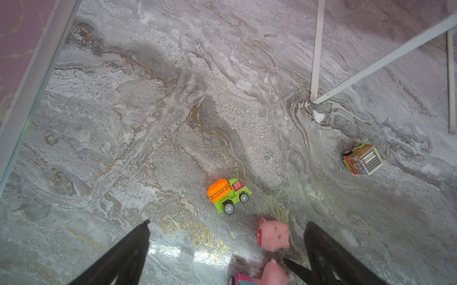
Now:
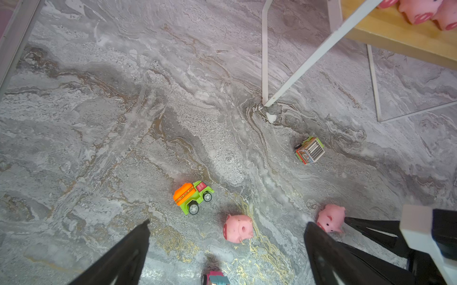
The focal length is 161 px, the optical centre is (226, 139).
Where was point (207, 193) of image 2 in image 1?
[244, 194]
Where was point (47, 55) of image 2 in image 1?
[92, 31]
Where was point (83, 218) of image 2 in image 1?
[119, 200]
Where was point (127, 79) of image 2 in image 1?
[168, 61]
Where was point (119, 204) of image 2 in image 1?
[153, 191]
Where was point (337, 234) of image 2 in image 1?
[382, 258]
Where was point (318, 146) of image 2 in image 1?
[375, 156]
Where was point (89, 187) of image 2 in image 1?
[125, 171]
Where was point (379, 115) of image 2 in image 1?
[452, 125]
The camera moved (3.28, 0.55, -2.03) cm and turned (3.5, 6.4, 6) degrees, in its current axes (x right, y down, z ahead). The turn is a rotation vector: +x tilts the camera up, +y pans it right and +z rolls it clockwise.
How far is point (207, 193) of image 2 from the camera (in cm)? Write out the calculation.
In image 1: (244, 194)
Lens distortion: small
With the camera's turn undone = (244, 194) rotated by (-3.5, -6.4, -6) degrees = (232, 203)
Disparity in x = 232 - 207 = 25 px
Pixels from centre = 232 - 226 = 6 px
Depth = (focal length * move right - pixels from centre * move ahead) / disparity = (161 * 3.28 - 6 * (-2.03)) / 25 = (528.08 - (-12.18)) / 25 = 540.26 / 25 = 21.6 cm
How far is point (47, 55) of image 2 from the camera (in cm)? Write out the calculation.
In image 1: (92, 31)
Lens distortion: small, but non-square pixels can throw off triangulation
Estimated depth ≈ 22.6 cm
